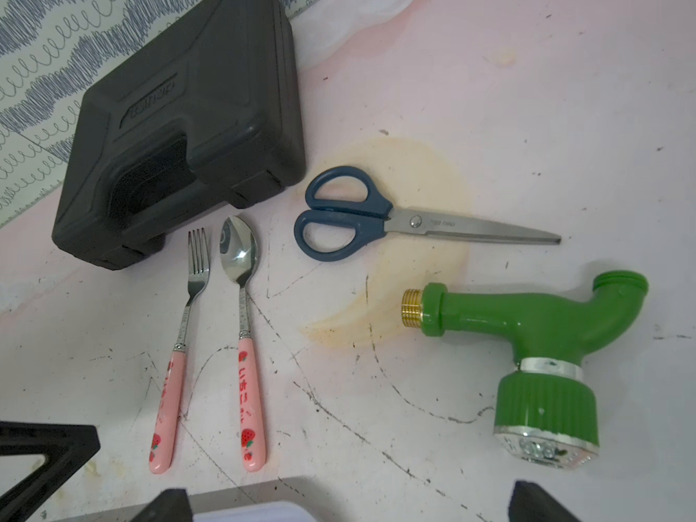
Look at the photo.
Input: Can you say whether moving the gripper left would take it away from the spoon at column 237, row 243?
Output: no
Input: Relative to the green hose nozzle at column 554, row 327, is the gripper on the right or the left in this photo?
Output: left
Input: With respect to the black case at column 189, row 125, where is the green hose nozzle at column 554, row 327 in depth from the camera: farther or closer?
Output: closer
